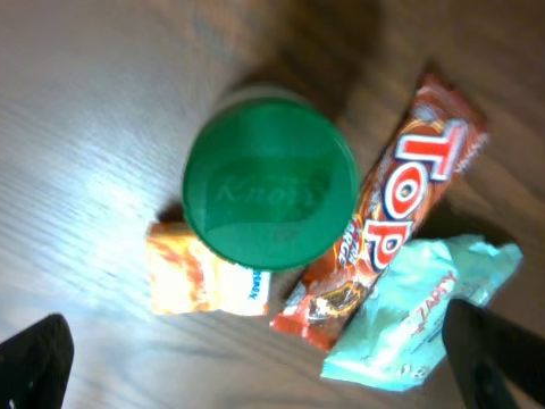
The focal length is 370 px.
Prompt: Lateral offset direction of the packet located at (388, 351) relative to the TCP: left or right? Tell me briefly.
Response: Right, I think.

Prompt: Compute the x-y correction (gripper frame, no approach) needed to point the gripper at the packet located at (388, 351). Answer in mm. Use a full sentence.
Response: Move the gripper 86 mm to the right and 105 mm down.

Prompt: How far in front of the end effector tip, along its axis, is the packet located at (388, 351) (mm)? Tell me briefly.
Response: Looks like 95 mm.

